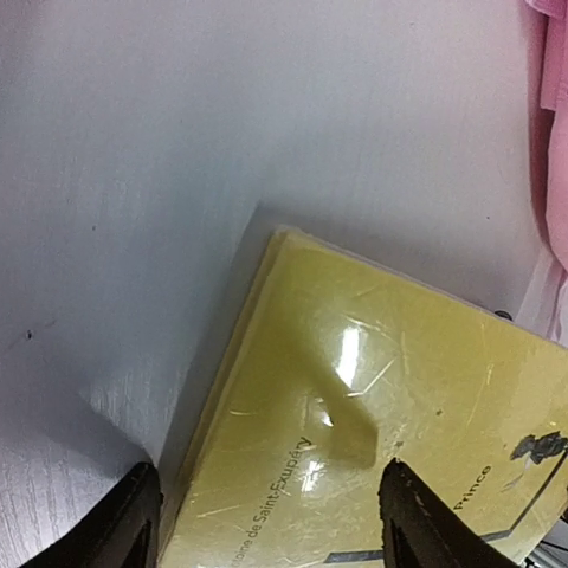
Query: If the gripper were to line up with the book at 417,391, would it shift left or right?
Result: The book at 417,391? right.
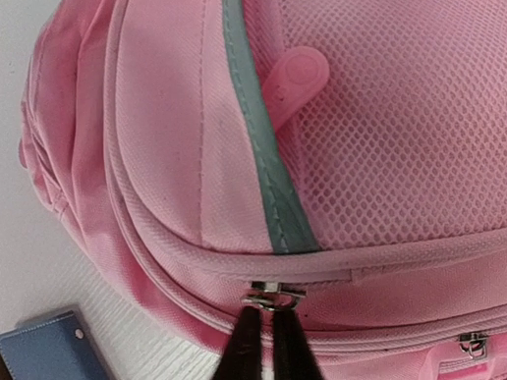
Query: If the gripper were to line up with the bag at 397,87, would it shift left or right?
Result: The bag at 397,87? right.
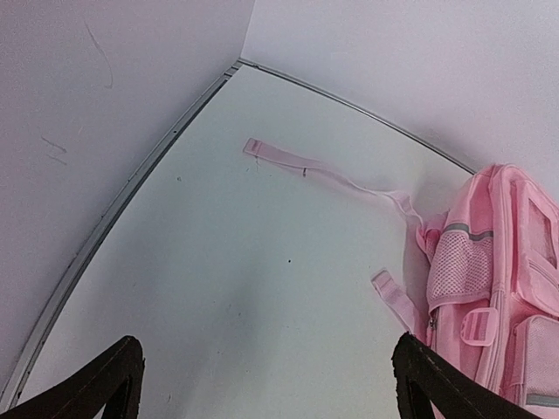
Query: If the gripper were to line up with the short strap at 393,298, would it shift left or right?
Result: The short strap at 393,298? right.
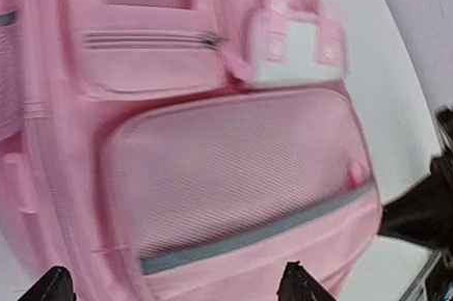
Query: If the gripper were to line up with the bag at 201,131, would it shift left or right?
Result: The bag at 201,131? right.
